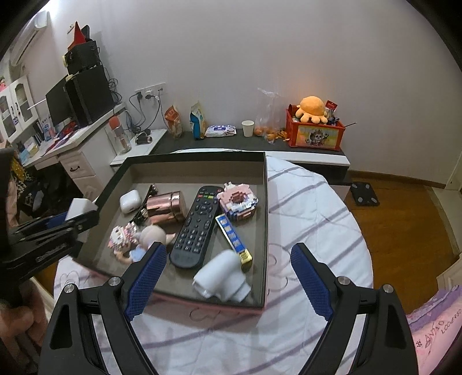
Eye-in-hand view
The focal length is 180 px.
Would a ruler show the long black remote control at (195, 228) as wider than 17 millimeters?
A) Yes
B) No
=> A) Yes
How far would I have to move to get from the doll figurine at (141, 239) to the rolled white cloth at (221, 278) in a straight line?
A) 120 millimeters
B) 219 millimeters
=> A) 120 millimeters
